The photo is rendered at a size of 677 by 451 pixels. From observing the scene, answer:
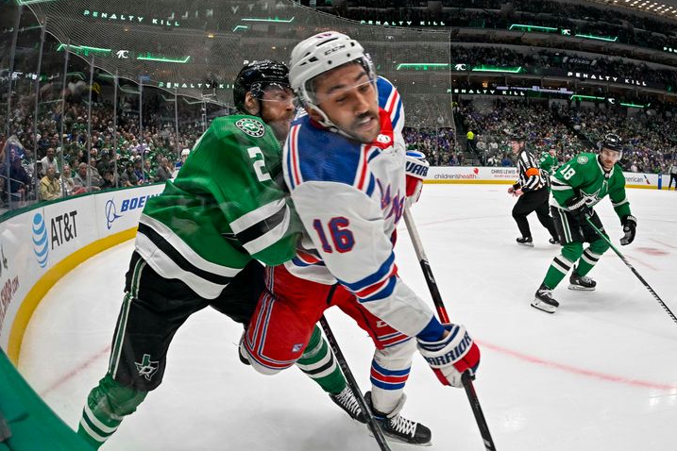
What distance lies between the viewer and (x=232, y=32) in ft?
4.98

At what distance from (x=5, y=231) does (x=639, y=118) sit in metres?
32.4

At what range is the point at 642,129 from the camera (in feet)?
86.3

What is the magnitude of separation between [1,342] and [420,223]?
5.81m

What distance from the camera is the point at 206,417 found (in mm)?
1724

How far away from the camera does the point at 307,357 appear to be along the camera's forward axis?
174 centimetres

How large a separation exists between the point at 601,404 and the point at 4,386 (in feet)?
7.04

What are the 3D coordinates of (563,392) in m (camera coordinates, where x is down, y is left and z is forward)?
(0.72, -0.97, 2.14)

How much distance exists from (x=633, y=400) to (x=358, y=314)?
1333mm

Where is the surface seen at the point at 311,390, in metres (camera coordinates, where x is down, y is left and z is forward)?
(0.68, 0.11, 2.07)

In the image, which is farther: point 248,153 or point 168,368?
point 168,368

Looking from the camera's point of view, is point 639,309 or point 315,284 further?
point 639,309

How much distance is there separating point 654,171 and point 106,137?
54.4ft

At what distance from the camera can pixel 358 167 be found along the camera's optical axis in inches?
44.5

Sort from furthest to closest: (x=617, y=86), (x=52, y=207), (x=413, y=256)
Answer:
(x=617, y=86) > (x=413, y=256) > (x=52, y=207)

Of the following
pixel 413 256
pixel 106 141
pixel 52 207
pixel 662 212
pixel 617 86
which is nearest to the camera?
pixel 106 141

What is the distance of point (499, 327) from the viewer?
296cm

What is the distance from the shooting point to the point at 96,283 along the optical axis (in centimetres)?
265

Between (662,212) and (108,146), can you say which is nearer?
(108,146)

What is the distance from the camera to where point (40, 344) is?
143cm

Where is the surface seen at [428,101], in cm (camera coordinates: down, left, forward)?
(-211, -153, 854)

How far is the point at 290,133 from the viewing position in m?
1.20

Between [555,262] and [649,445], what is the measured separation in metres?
1.81
